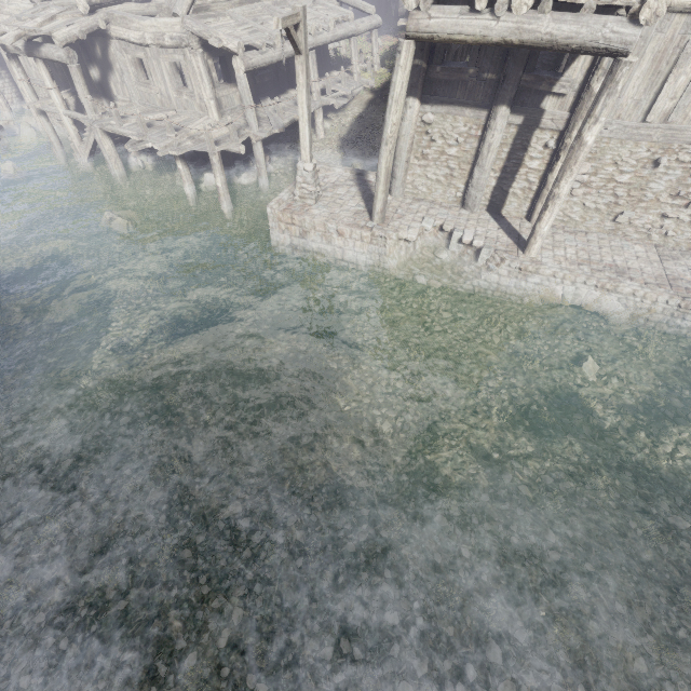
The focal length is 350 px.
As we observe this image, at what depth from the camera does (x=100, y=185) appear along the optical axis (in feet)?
53.7

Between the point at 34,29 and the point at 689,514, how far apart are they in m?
24.7

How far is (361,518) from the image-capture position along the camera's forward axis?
653 centimetres

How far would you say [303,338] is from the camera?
9766mm

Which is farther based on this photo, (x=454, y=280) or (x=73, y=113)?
(x=73, y=113)

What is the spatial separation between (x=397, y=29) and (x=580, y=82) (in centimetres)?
3036

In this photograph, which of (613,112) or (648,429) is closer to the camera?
(648,429)

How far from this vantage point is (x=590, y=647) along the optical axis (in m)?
5.28

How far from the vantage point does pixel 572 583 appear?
5.82m

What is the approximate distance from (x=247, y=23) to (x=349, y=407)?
15508mm

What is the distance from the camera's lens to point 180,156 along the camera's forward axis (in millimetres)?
13461

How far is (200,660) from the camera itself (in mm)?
5121

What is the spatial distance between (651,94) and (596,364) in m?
6.82

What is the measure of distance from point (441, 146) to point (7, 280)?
15121 mm

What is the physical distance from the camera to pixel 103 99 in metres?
16.9

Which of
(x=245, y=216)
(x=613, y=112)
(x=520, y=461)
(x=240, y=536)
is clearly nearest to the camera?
(x=240, y=536)

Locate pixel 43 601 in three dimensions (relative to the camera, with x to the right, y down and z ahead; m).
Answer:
(-4.89, 4.15, 5.59)

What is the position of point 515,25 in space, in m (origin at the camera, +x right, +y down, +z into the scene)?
(3.45, -6.49, 7.01)

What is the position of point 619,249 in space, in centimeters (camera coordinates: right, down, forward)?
(831, -290, 1049)

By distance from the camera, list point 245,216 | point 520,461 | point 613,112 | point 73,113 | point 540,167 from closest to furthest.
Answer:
1. point 520,461
2. point 613,112
3. point 540,167
4. point 245,216
5. point 73,113

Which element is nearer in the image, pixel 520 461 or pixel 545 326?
pixel 520 461

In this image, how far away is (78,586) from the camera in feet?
18.8

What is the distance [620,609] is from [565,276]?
24.6 ft
